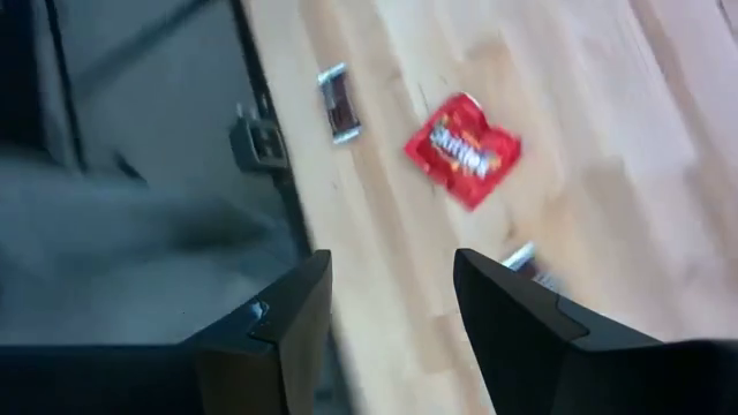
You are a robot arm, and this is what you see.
- How far ahead of the fingertips, along the approach axis, is the bright red candy packet?
- about 21.2 centimetres
- How far do the fingertips need to slide left or right to match up with the bright red candy packet?
- 7.0 centimetres to the right
